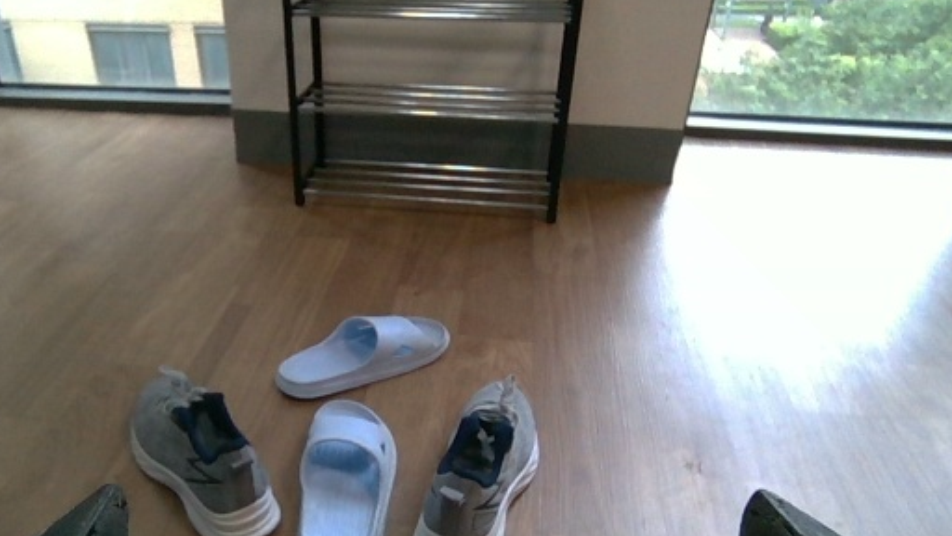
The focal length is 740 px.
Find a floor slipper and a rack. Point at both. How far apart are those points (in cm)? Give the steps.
Floor slipper: at (370, 348), depth ≈ 96.7 cm
Rack: at (528, 187), depth ≈ 156.7 cm
Difference across the image ≈ 47.4 cm
Depth difference = 156.7 - 96.7 = 60.0 cm
Total distance = √(difference across the image² + depth difference²) = √(47.4² + 60.0²) = 76.5 cm
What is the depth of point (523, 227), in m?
1.383
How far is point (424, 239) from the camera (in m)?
1.346
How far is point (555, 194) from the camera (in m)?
1.415
